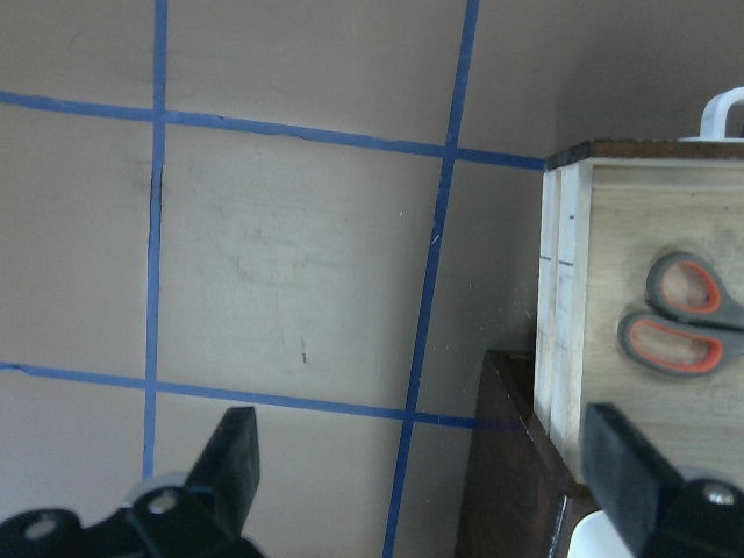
Prompt: The scissors — depth in cm? Just the number.
Response: 35.7

Prompt: Does the scissors lie on the left-hand or right-hand side of the gripper?
Response: right

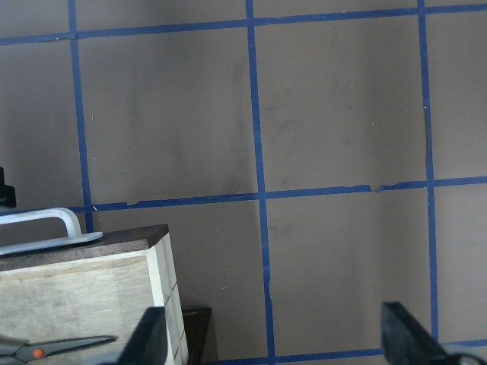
Prompt: The scissors near 16,351 — depth in cm? Just the number.
Response: 37.6

Prompt: Does the scissors near 16,351 lie on the left-hand or right-hand side of the gripper?
Response: left

